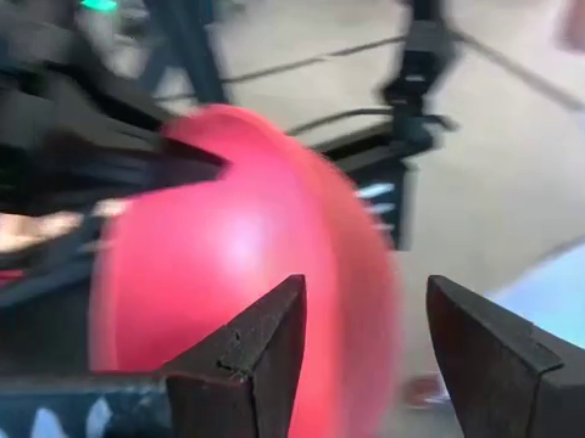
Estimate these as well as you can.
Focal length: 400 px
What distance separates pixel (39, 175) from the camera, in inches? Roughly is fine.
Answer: 5 inches
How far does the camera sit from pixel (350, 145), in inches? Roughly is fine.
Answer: 23 inches
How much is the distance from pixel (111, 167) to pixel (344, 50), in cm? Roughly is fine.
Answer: 292 centimetres
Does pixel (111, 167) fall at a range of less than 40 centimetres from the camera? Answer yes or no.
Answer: Yes
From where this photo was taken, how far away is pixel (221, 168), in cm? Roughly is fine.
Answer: 18 centimetres
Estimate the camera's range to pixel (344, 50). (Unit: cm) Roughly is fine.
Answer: 279 centimetres
